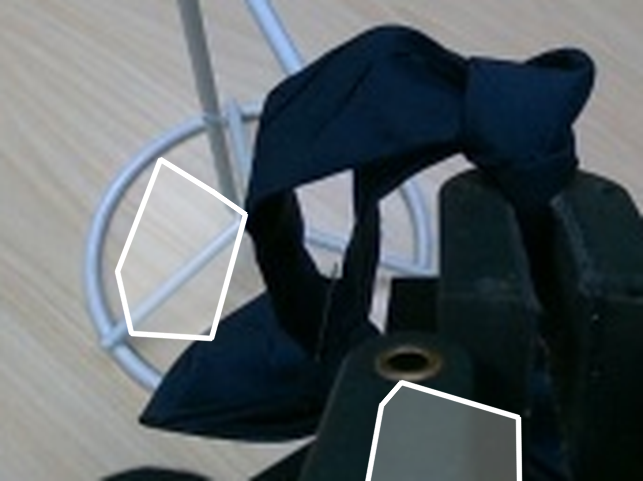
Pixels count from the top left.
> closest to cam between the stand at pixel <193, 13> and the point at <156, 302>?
Should be the stand at pixel <193, 13>.
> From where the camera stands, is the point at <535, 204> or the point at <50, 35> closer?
the point at <535, 204>
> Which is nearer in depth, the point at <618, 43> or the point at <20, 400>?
Should be the point at <20, 400>.
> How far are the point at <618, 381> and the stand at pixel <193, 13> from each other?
I get 17.5 cm.
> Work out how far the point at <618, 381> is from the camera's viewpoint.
Looks like 7.5 cm.
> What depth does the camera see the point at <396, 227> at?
Roughly 34.9 cm from the viewpoint.
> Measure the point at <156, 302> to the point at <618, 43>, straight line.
25.1 cm
